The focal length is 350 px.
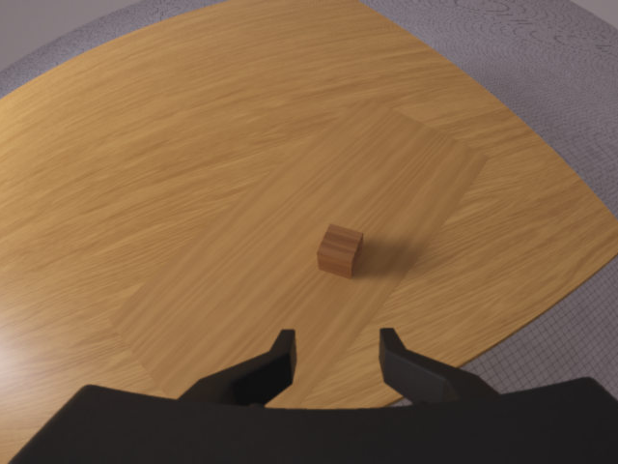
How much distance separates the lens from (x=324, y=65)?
25.03 inches

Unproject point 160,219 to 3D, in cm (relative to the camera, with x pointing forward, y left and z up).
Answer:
(44.3, 19.8, 1.6)

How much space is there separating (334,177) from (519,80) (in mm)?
1897

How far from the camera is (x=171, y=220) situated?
0.440m

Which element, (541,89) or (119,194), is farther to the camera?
(541,89)

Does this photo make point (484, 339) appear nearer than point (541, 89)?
Yes

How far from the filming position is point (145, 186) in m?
0.484

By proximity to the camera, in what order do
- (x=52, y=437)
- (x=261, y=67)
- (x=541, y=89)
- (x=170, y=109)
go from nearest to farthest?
(x=52, y=437) < (x=170, y=109) < (x=261, y=67) < (x=541, y=89)

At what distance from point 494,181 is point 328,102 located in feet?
0.962

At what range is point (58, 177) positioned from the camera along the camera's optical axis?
526 millimetres

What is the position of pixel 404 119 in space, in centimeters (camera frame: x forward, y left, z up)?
(52.1, -14.8, 17.8)

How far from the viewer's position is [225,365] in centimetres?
32.8

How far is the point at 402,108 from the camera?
0.538 m

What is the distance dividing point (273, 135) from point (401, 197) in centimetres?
21.7

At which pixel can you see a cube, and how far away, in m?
(340, 250), 0.350 m

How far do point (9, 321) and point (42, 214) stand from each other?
19.0 centimetres

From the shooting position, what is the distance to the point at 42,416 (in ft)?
0.969

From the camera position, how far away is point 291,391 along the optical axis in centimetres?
30.9
